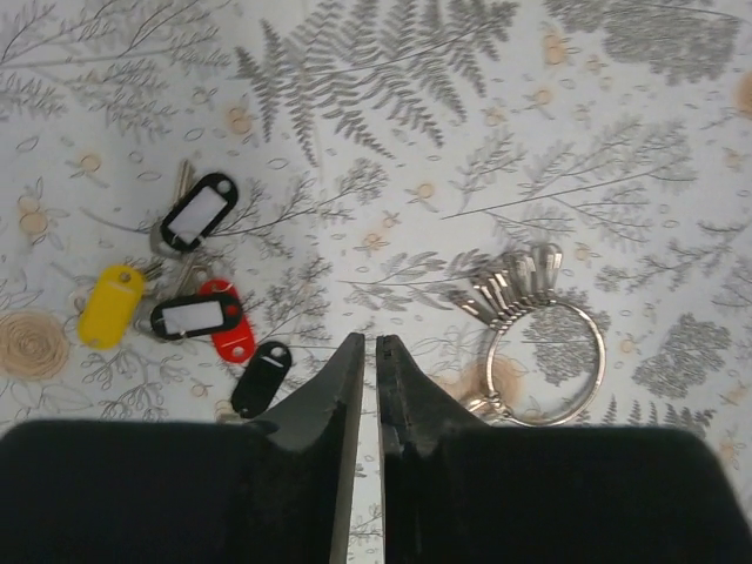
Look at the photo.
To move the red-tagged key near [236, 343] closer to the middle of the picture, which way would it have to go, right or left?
right
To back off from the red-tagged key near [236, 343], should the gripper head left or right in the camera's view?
right
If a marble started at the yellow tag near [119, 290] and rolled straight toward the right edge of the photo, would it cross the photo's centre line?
yes
